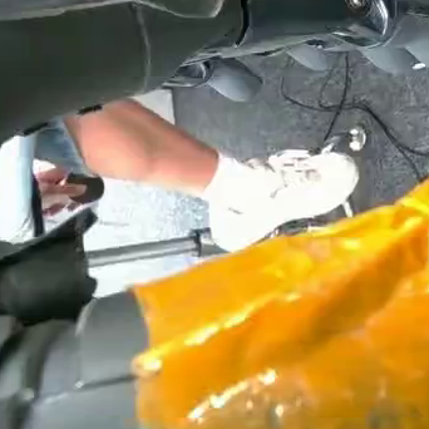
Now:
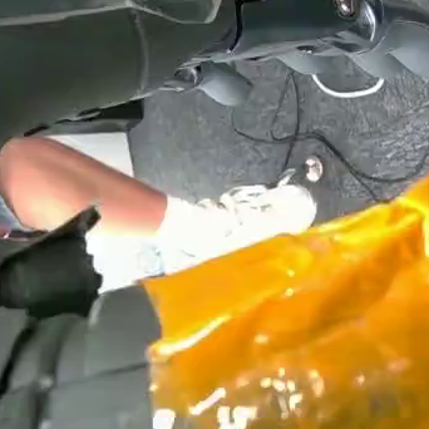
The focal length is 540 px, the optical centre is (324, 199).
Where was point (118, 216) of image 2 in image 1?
[173, 170]
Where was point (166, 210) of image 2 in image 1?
[217, 167]
